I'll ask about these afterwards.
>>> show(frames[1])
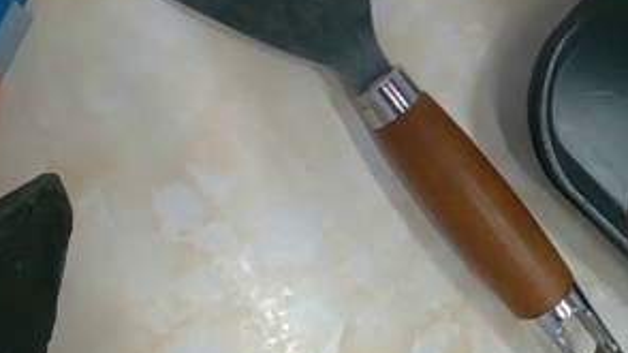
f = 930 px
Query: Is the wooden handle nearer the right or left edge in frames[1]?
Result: right
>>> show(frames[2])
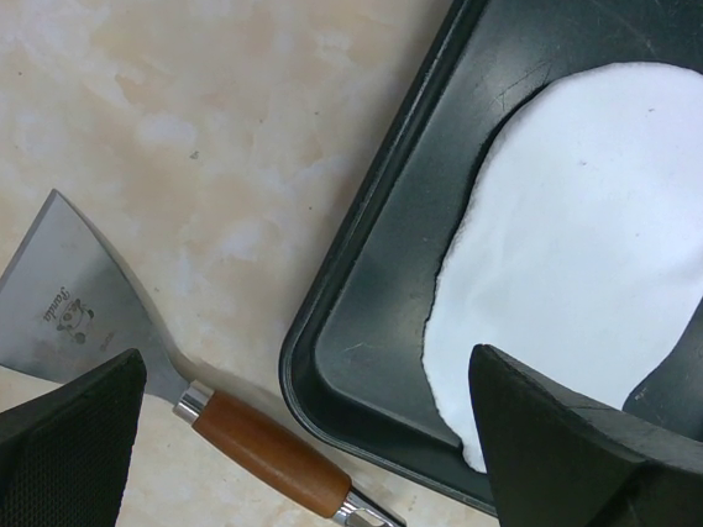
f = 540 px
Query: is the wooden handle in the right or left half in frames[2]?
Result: left
